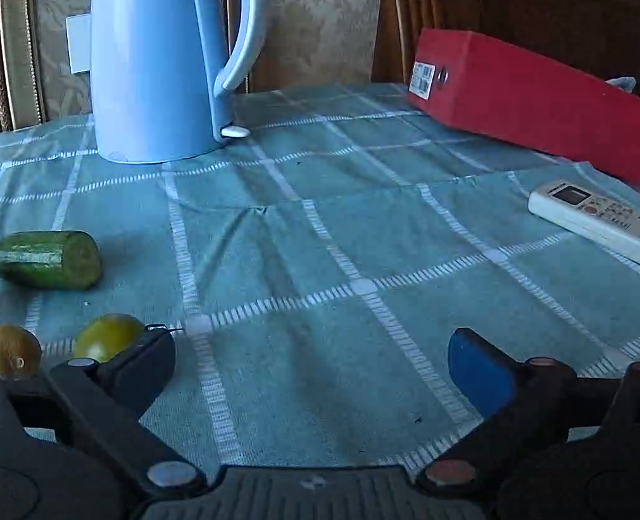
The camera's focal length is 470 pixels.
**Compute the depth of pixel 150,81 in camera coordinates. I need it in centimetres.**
Close to 38.9cm.

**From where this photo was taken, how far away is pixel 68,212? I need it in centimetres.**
About 33.0cm.

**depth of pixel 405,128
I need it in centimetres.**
Its depth is about 50.6cm.

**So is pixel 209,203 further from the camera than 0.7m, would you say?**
No

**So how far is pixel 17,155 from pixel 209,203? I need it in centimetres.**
29.1cm or so.

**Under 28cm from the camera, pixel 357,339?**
Yes

